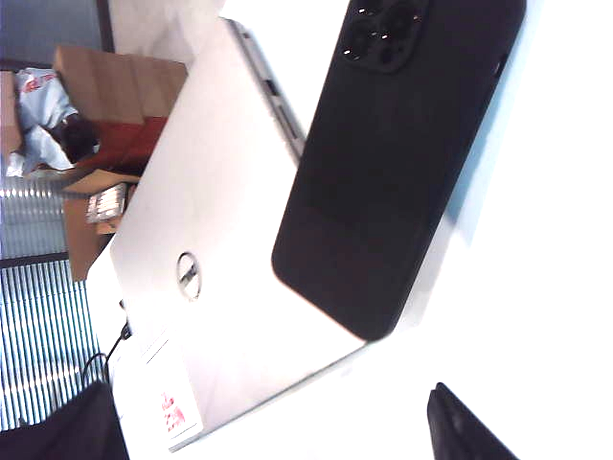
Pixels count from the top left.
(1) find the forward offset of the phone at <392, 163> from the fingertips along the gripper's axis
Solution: 4.9 inches.
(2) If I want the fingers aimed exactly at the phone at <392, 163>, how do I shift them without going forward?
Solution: Move 1.7 inches right and 0.1 inches up to align with the phone at <392, 163>.
